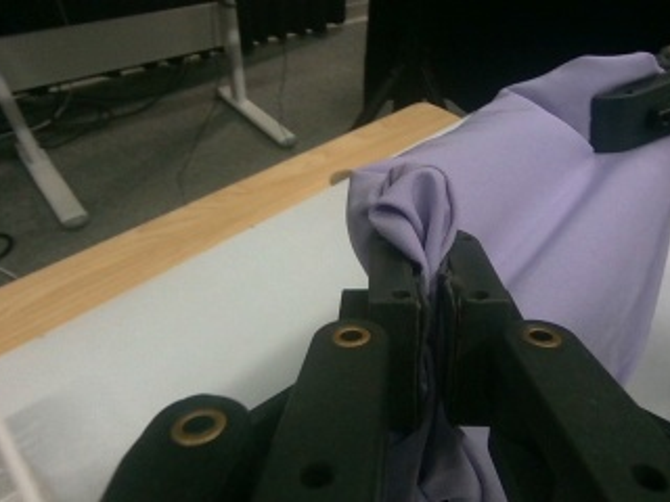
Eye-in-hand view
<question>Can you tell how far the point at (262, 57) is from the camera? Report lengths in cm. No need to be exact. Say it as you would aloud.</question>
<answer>Two hundred twenty-eight centimetres.</answer>
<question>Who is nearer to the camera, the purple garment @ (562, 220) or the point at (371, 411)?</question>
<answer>The point at (371, 411).</answer>
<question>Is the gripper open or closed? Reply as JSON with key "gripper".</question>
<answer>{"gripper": "closed"}</answer>
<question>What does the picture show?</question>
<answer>A black robot gripper pinches a piece of light purple fabric above a white surface with a wooden edge, while another dark gripper-like part touches the fabric at the right.</answer>
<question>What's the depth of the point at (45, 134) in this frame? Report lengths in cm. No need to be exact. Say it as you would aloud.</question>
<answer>One hundred seventy-three centimetres.</answer>
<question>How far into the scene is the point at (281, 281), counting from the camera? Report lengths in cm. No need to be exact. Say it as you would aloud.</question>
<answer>Forty-three centimetres.</answer>
